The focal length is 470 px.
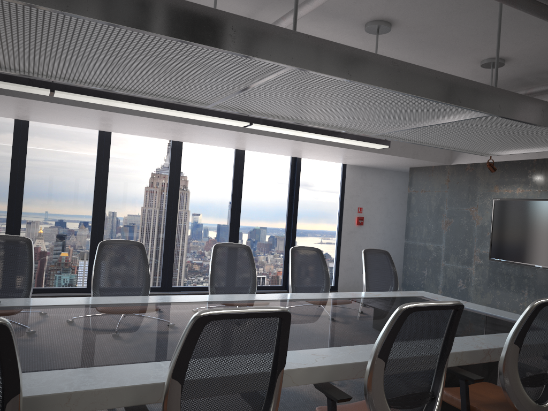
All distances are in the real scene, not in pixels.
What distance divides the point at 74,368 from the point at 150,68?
172 centimetres

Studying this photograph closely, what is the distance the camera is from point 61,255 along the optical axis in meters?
7.16

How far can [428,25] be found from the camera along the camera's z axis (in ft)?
14.5

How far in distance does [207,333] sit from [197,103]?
2352 millimetres

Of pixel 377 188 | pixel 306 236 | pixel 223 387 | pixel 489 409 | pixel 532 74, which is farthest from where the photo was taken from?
pixel 377 188

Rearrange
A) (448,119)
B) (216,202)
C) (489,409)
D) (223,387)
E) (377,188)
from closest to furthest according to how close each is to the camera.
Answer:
1. (223,387)
2. (489,409)
3. (448,119)
4. (216,202)
5. (377,188)

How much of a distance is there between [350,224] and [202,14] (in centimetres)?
757

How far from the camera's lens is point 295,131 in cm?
552

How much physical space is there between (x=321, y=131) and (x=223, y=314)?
170 inches

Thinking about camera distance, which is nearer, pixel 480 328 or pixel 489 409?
pixel 489 409

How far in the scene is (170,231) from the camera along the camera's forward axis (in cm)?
790

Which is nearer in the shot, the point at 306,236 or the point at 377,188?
the point at 306,236

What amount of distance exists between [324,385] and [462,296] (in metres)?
6.10

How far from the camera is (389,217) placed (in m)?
9.99

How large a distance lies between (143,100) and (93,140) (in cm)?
302

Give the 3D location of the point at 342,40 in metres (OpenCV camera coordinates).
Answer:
(0.71, -1.73, 4.97)

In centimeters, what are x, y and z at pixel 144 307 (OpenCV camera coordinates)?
(-94, 74, 344)

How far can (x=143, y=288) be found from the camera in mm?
4115

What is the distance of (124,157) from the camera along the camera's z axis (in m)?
7.56

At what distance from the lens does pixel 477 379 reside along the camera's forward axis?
2.70m

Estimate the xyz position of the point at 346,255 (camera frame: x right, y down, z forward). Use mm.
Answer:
(1451, 990, 9495)

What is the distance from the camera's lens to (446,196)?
824 centimetres

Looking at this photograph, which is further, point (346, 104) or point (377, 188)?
point (377, 188)
